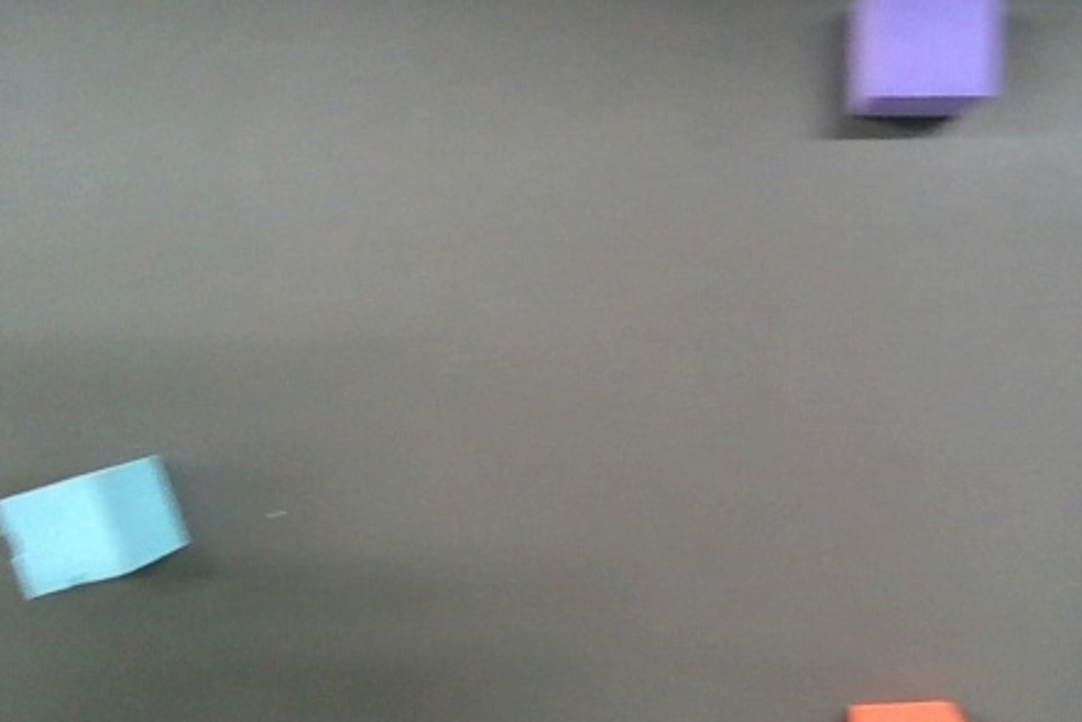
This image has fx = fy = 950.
If you pan a magnifier downward starting at the photo's top edge, which of the small violet-purple matte cube located at (x=926, y=30) or the sky-blue block located at (x=99, y=524) does it pass over first?

The small violet-purple matte cube.

If a scanner read the photo column by column starting from the right, which would it reach first: the sky-blue block located at (x=99, y=524) or the small violet-purple matte cube located at (x=926, y=30)?

The small violet-purple matte cube.

Which direction, right or left in the image, do you nudge the sky-blue block located at (x=99, y=524) to move it farther from the small violet-purple matte cube located at (x=926, y=30)?

Left.

